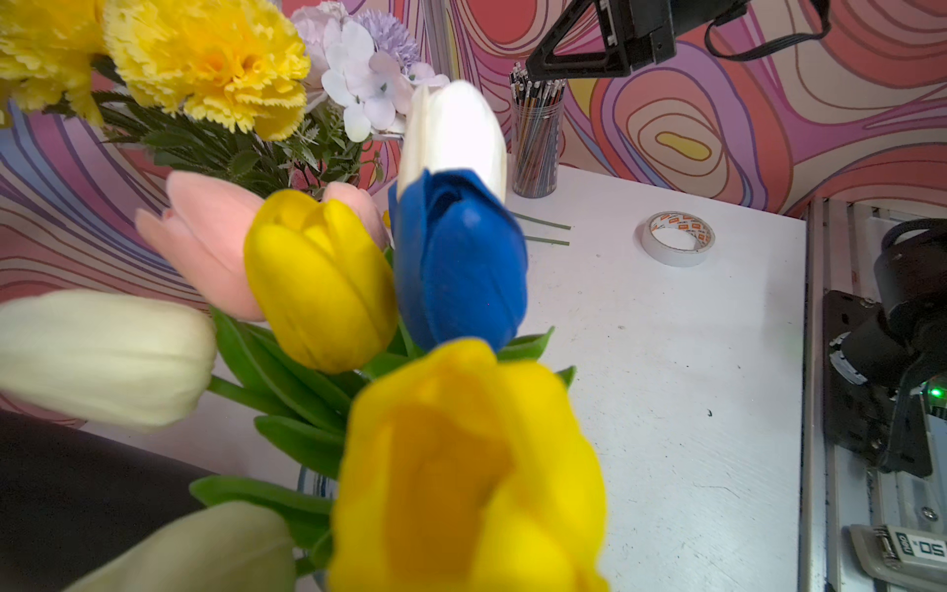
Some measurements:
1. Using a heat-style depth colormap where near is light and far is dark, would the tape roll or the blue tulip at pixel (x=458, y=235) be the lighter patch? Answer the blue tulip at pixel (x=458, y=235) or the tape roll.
The blue tulip
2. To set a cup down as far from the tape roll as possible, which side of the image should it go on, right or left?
Left
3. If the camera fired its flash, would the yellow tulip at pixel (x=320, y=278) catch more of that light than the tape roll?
Yes
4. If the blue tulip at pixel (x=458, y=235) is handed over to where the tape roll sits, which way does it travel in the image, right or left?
Right
